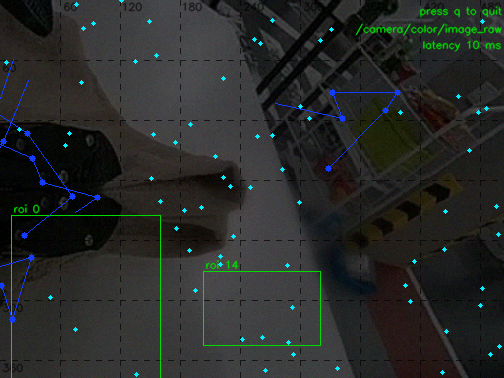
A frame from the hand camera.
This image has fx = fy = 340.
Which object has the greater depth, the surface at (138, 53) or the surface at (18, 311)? The surface at (138, 53)
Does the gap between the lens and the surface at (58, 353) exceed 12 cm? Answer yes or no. Yes
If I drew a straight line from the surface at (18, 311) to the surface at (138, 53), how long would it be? 41.7 cm
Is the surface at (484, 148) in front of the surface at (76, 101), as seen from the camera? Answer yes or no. No
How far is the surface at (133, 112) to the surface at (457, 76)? 226.3 cm
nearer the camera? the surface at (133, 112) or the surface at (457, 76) The surface at (133, 112)
